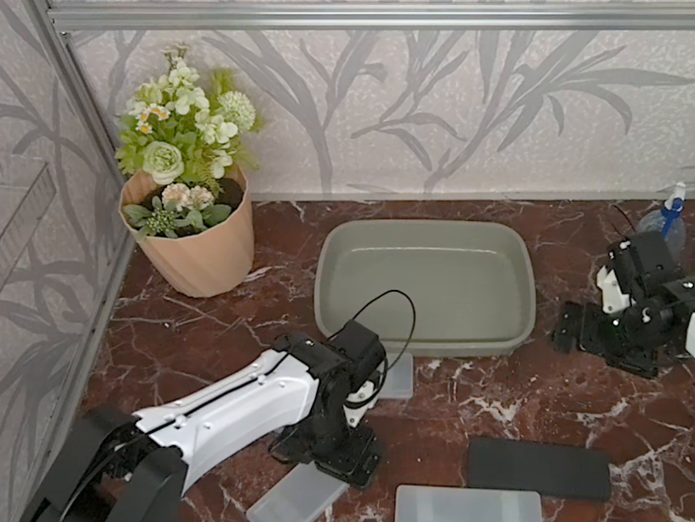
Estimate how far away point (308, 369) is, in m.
0.620
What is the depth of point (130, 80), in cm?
106.7
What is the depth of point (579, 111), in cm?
113.2
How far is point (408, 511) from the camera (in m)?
0.841
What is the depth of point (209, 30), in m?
1.003
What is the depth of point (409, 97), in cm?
110.7
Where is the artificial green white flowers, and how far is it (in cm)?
(181, 136), 91.9 cm
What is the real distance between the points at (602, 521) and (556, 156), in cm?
66.1
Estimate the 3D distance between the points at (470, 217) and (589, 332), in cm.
47.1
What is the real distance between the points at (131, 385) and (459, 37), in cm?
76.1
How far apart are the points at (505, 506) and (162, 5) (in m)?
0.887
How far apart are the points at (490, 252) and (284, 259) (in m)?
0.376
